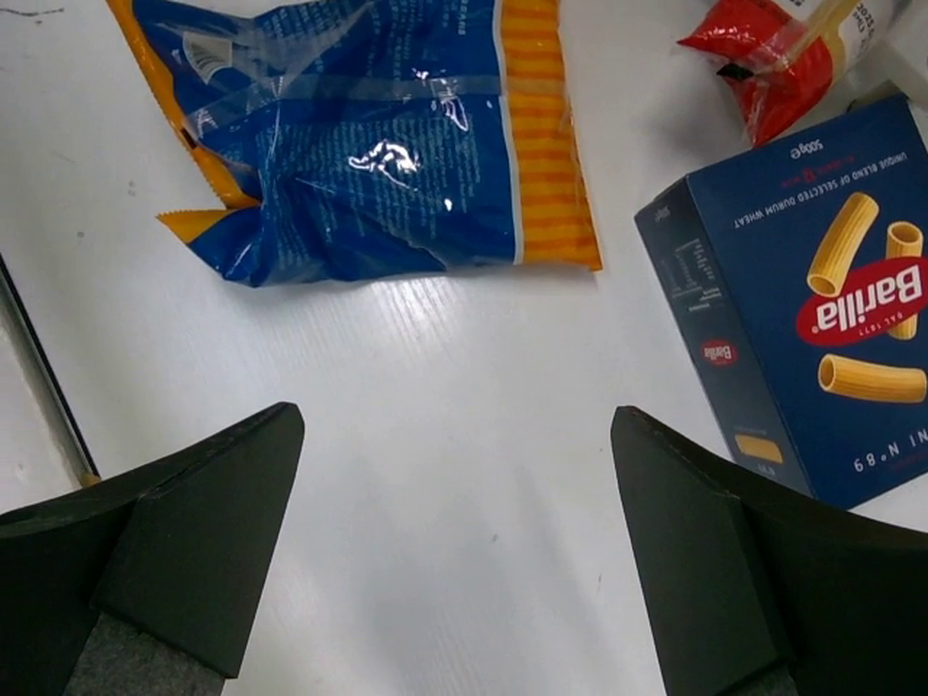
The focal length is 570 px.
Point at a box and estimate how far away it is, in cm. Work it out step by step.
Pixel: (785, 247)
Endpoints: (765, 147), (900, 484)
Size in the image = sqrt((900 - 765)^2 + (484 - 147)^2) = 363 px
Actual size: about 19.0 cm
Depth = focal length * actual size / size in the image = 570 * 19.0 / 363 = 29.8 cm
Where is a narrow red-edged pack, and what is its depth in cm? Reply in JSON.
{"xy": [785, 51], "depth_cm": 27.7}
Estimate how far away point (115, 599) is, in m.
0.07
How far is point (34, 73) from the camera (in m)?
0.34
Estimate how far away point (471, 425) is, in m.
0.35
